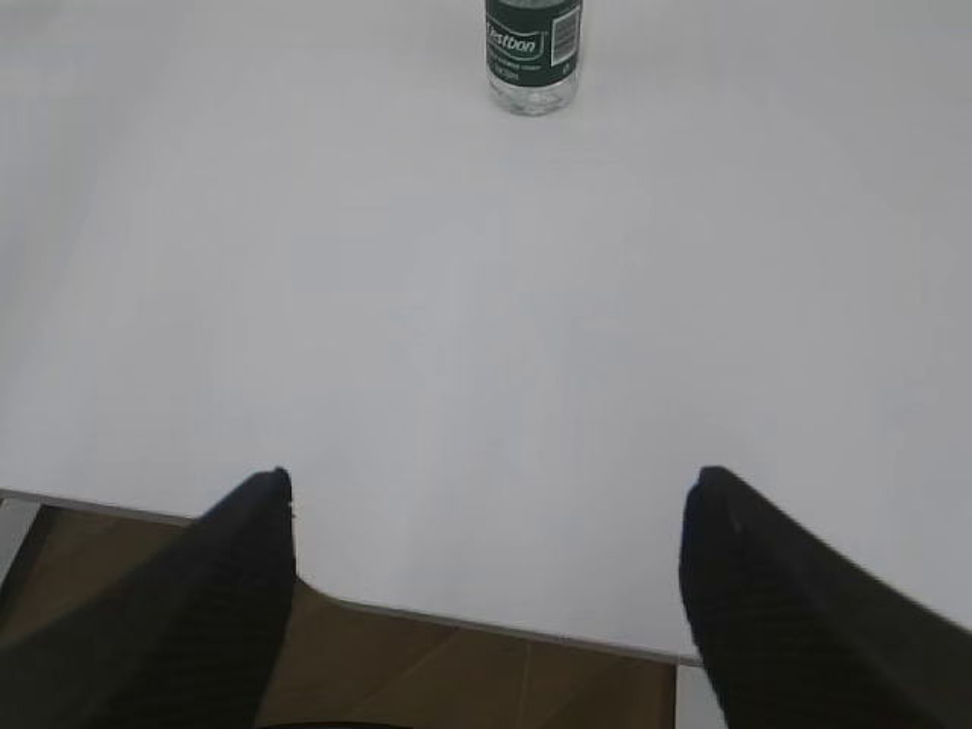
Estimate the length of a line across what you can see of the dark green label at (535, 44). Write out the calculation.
Physical size ≈ 5.4 cm
Opposite edges: (488, 44), (579, 44)
Size in pixels = 579 − 488 = 91 px
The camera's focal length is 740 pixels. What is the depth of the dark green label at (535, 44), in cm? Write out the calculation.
Depth = focal length × physical size / size in pixels = 740 × 5.4 / 91 = 43.9 cm
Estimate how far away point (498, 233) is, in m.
0.429
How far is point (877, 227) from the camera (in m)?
0.418
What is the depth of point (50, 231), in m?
0.445
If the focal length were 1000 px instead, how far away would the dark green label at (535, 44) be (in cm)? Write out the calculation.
Depth = focal length × physical size / size in pixels = 1000 × 5.4 / 91 = 59.3 cm
